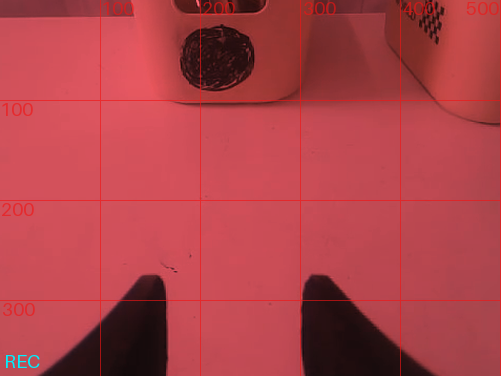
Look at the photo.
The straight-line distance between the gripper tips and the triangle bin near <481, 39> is 15.1 inches.
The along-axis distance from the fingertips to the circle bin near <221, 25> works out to 14.0 inches.
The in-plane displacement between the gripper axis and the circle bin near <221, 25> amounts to 0.3 inches left and 1.4 inches up.
